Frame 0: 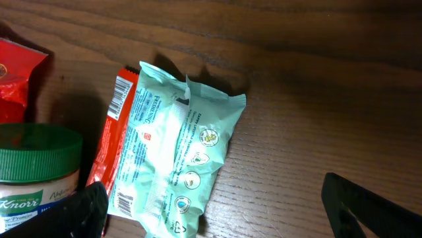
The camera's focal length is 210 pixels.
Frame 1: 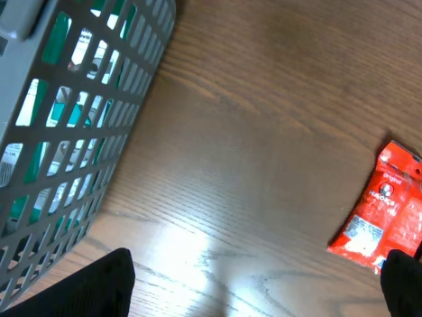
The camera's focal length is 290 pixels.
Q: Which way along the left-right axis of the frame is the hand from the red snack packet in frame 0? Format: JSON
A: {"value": "right"}
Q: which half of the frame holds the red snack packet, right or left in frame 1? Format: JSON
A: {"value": "right"}
